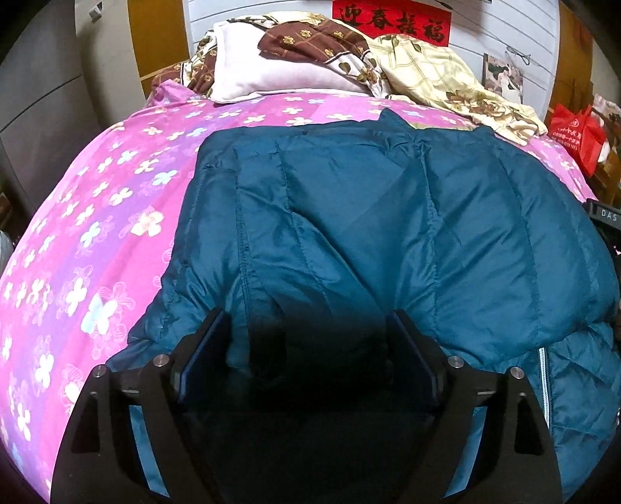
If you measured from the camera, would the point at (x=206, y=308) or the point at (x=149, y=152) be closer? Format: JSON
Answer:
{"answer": "point at (x=206, y=308)"}
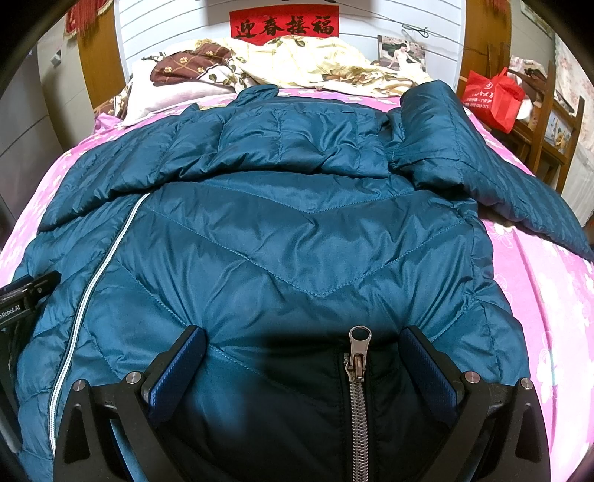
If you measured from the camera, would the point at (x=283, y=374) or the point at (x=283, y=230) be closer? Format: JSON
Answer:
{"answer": "point at (x=283, y=374)"}
